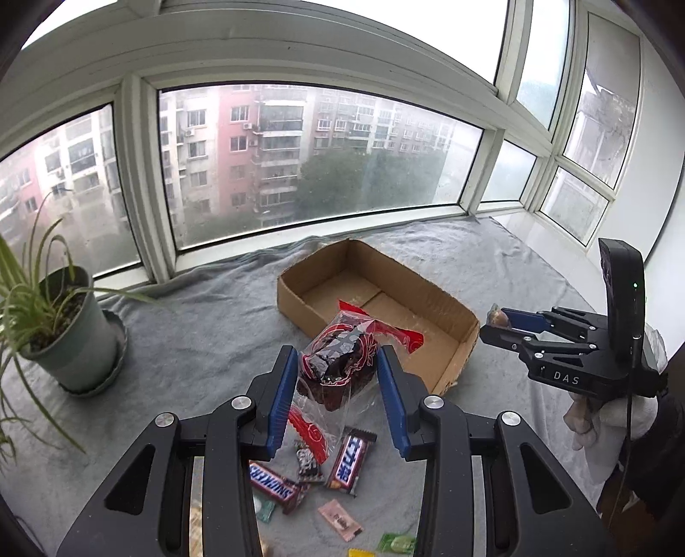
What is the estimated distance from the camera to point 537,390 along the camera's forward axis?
1.030ft

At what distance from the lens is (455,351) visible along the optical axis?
0.360 metres

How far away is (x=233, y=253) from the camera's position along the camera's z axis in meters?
0.440

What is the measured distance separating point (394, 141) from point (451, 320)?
1.303 ft

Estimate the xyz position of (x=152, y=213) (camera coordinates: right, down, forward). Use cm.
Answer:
(-26.5, -10.2, 29.9)

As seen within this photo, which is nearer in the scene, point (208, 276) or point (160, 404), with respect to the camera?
point (160, 404)

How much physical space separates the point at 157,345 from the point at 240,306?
0.459 feet

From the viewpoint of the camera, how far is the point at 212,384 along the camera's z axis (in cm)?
27.5

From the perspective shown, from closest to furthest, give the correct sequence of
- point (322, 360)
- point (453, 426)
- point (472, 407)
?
point (453, 426) < point (322, 360) < point (472, 407)

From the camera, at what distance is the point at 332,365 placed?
0.109m

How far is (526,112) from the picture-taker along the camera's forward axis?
1.871 ft

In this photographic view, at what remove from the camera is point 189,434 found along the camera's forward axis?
63 millimetres

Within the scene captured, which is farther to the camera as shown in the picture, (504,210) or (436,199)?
(504,210)

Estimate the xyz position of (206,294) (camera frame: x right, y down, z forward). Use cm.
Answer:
(-20.2, 1.5, 37.4)

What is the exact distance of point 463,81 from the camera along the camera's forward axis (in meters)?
0.387

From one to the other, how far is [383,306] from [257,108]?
1.225ft

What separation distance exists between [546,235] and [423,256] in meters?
0.851
